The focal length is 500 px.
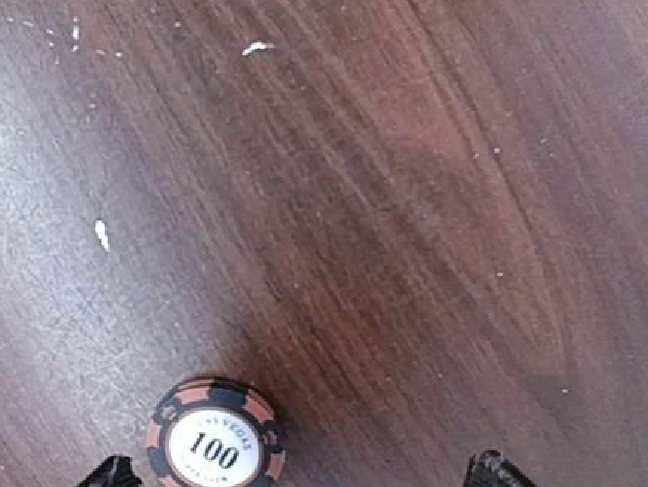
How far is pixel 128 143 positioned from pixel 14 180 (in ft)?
0.13

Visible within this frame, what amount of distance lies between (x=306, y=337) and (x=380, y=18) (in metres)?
0.09

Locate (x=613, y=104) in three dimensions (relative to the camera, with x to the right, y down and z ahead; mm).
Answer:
(96, -44, 143)

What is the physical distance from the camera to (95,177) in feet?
0.43

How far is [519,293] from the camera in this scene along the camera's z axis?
0.14 meters

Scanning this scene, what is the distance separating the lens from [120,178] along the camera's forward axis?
133 millimetres

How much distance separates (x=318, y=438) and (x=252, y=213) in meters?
0.07

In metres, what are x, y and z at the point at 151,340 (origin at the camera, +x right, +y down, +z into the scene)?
(-0.049, 0.028, 0.136)

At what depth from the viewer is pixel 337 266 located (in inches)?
5.47

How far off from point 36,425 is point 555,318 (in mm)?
166

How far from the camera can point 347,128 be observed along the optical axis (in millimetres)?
137

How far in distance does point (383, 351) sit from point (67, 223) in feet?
0.32

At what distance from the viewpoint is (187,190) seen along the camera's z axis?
0.13 m

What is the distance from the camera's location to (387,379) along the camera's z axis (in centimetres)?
14.2

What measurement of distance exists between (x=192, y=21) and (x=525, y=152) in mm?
106

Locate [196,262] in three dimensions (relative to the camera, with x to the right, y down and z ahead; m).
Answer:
(-0.035, 0.005, 0.136)

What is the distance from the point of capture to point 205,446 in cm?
13.2

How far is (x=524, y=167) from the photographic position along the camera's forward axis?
5.58 inches
